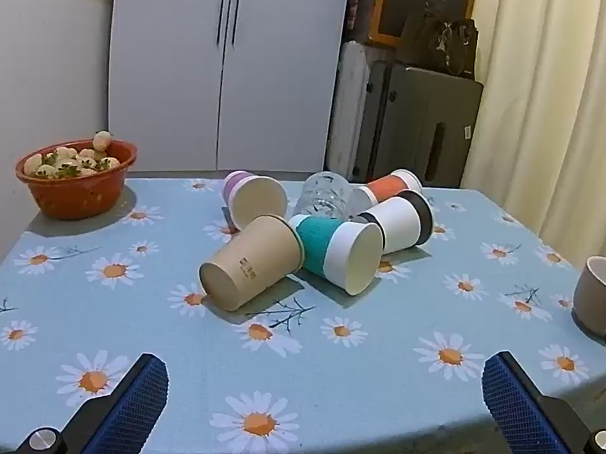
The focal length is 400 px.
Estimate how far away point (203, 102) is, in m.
1.576
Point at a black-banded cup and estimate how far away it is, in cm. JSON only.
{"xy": [401, 219], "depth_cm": 47.0}
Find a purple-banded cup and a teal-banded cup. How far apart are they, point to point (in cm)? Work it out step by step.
Purple-banded cup: at (256, 196), depth ≈ 47.4 cm
Teal-banded cup: at (342, 249), depth ≈ 37.9 cm
Offset across the image ≈ 11.8 cm
Depth offset = 47.4 - 37.9 = 9.5 cm
Straight-line distance = √(offset across the image² + depth offset²) = √(11.8² + 9.5²) = 15.1 cm
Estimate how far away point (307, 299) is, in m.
0.395
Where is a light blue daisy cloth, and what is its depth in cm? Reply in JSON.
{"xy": [263, 351], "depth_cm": 32.1}
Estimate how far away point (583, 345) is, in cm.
37.1
